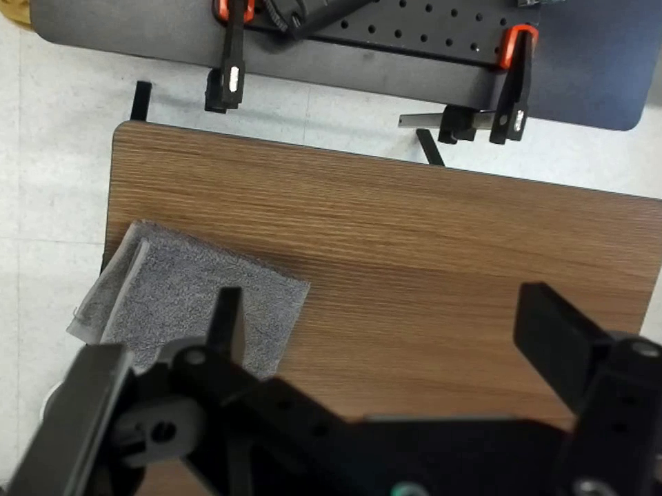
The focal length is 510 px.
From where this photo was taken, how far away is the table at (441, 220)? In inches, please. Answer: The table at (441, 220) sits about 20.7 in away.
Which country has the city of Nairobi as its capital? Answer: Nairobi is the capital of Kenya.
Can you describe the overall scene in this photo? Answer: A camera looks down past dark gripper parts at a brown wood-grain tabletop with a grey cloth on its left side. Behind it is a dark surface with a perforated black panel and two black and orange clamps. A pale tiled floor shows around them.
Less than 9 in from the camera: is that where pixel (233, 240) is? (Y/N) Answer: N
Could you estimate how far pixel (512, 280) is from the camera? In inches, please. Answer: Maybe 22.2 in.
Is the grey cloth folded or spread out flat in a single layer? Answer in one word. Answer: Folded
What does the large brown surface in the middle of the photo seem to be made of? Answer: It seems to be made of wood or a wood-effect laminate.
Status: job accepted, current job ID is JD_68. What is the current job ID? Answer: JD_68
